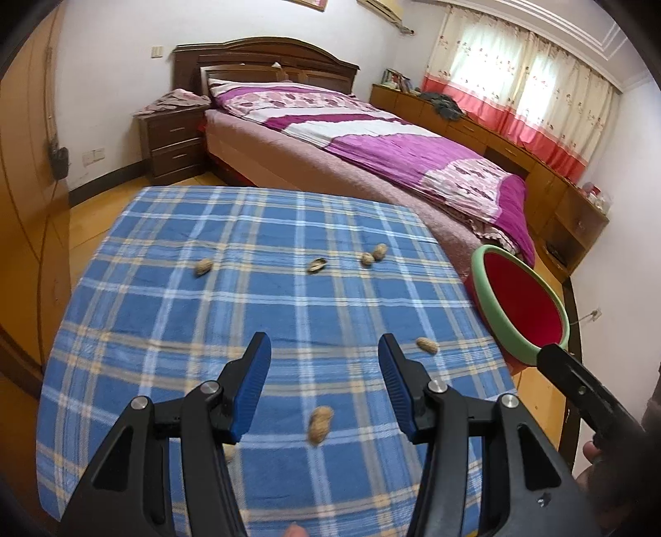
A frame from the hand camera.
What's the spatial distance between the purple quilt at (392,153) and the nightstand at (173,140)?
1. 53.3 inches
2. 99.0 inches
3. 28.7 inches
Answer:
1.
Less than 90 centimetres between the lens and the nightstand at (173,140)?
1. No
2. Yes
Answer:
1.
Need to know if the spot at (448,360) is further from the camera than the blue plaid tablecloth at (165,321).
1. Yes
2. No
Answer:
1.
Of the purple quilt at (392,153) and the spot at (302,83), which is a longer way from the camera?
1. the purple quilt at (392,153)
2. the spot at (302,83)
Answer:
2.
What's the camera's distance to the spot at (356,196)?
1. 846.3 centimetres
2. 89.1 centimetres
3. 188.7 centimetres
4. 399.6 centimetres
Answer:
2.
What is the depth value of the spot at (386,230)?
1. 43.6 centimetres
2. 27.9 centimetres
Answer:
1.
